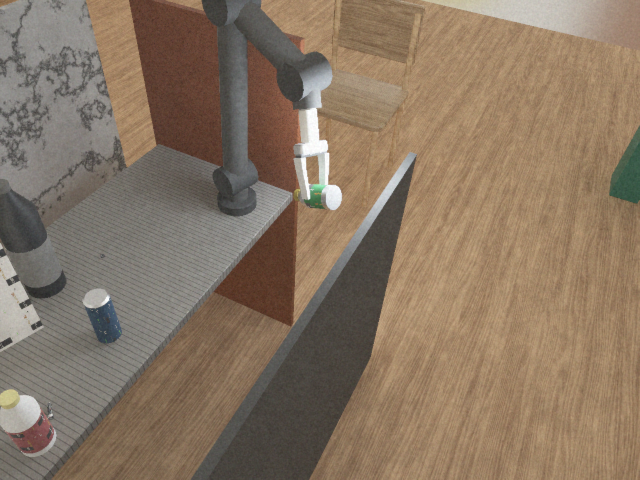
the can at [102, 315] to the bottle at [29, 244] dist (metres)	0.23
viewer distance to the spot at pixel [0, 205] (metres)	1.06
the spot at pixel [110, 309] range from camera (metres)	1.10
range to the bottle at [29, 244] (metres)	1.12
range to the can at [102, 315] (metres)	1.09
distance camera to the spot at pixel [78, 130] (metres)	1.64
